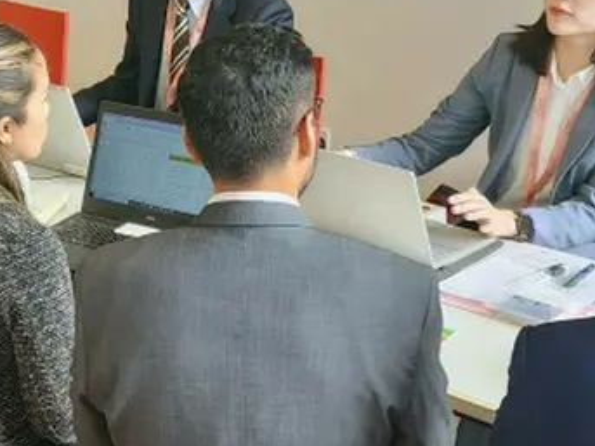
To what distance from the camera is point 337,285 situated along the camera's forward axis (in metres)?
1.26

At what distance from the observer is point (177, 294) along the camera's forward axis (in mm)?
1266

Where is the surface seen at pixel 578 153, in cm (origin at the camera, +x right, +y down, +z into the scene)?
(59, -15, 235)

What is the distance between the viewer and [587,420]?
1151 millimetres

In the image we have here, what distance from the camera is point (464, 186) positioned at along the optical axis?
3611 mm

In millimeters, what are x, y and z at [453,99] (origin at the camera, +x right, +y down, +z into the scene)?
(374, -296, 2643)

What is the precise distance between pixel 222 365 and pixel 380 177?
2.24 ft

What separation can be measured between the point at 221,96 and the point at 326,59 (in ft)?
8.26

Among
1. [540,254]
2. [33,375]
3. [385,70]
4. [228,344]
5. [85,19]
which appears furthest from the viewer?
[85,19]

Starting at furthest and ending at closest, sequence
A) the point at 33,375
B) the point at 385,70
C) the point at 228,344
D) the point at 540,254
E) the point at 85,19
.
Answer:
1. the point at 85,19
2. the point at 385,70
3. the point at 540,254
4. the point at 33,375
5. the point at 228,344

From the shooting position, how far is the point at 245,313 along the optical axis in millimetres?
1251

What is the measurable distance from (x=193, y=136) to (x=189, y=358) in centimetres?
27

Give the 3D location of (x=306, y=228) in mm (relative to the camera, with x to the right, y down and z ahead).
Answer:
(10, 6, 1292)

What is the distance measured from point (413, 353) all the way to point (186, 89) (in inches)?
16.7

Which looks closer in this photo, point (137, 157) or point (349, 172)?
point (349, 172)

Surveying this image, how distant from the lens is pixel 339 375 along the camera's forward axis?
127 centimetres

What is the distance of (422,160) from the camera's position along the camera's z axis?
8.74 ft

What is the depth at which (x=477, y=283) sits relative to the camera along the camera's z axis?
6.65ft

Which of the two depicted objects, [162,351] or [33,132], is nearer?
[162,351]

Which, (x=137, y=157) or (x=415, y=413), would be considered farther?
(x=137, y=157)

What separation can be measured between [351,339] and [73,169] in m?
1.48

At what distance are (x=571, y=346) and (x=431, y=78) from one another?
8.11ft

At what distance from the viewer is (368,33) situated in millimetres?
3662
